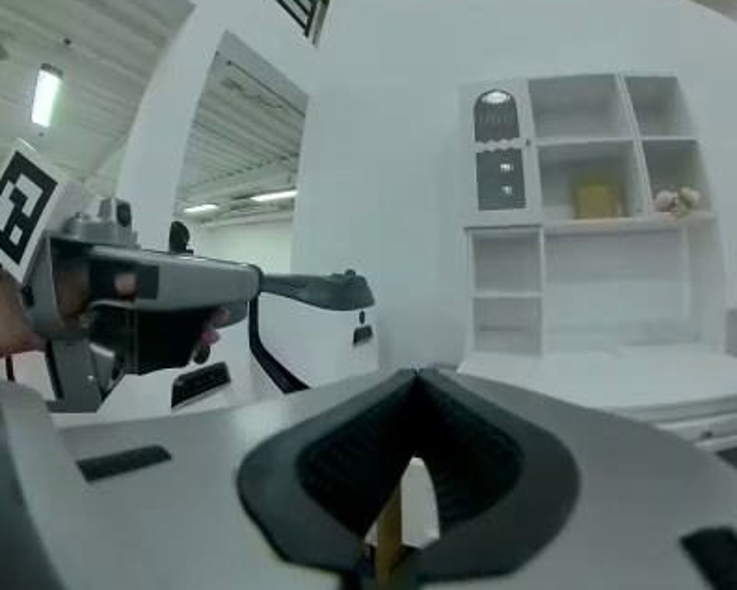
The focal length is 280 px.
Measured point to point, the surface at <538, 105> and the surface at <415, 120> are 65.8 cm apart.
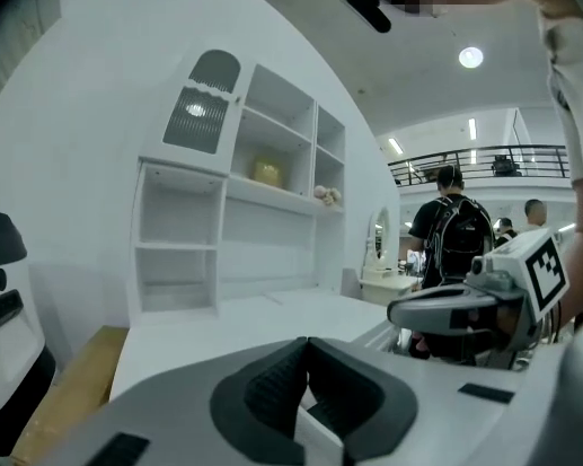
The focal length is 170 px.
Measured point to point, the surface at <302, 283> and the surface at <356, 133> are 155.8 cm apart.
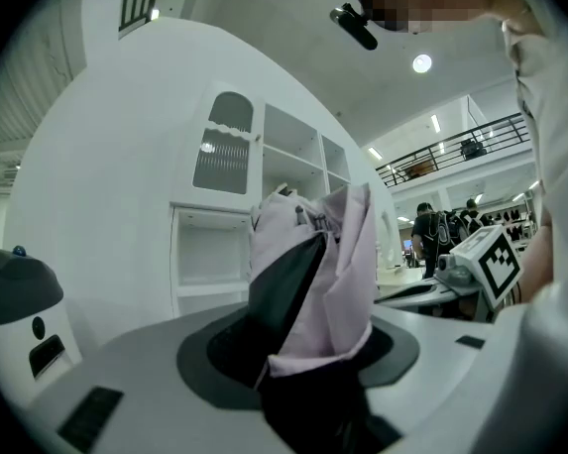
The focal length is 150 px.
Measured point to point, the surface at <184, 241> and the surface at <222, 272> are 21.1 cm apart.
